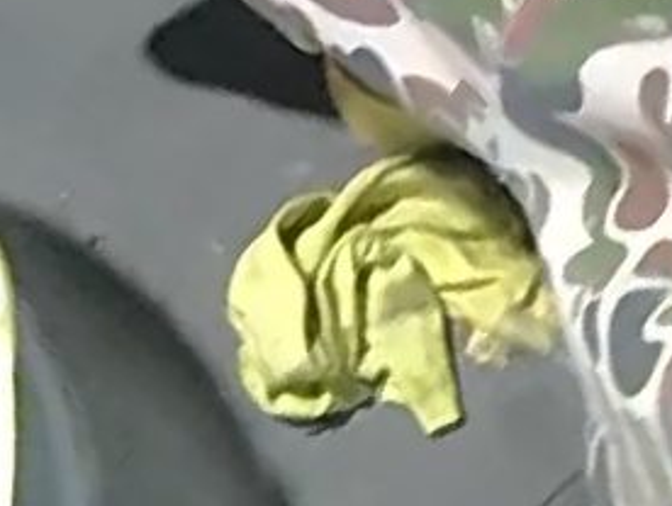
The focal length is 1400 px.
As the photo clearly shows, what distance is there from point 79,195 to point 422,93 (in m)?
0.27

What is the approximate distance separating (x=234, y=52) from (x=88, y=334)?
15.8 cm

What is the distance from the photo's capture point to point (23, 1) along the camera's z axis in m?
0.71

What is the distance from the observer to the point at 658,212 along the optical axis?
0.38 m

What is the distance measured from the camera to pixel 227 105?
685 millimetres

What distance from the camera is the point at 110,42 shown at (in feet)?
2.30

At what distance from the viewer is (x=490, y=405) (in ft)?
2.06

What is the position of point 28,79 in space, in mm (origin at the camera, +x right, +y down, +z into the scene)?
(-154, -87, 695)

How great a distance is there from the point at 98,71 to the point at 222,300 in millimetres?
135

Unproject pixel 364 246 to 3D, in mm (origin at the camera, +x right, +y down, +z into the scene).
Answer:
(13, -3, 629)

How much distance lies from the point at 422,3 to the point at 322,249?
0.734ft

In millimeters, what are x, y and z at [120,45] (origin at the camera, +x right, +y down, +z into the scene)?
(-108, -105, 699)

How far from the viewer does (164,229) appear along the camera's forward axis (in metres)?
0.67

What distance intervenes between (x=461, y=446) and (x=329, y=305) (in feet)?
0.28

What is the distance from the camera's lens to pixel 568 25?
37.8cm

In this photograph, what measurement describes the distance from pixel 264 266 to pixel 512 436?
0.13 meters

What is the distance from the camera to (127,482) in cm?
63.0

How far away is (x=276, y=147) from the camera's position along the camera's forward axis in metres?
0.68
